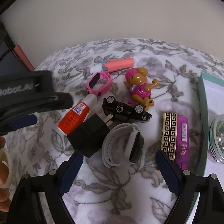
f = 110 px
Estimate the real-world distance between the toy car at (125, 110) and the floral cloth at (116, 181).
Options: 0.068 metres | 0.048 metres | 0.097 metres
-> 0.097 metres
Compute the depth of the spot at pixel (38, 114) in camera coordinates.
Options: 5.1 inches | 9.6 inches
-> 9.6 inches
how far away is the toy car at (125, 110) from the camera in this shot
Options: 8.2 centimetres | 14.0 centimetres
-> 14.0 centimetres
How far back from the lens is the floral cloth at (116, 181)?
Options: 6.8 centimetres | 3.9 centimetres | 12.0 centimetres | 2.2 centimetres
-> 12.0 centimetres
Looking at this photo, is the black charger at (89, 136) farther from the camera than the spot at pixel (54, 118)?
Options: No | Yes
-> No
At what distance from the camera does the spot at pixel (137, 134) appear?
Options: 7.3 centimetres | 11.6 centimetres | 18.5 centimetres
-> 11.6 centimetres
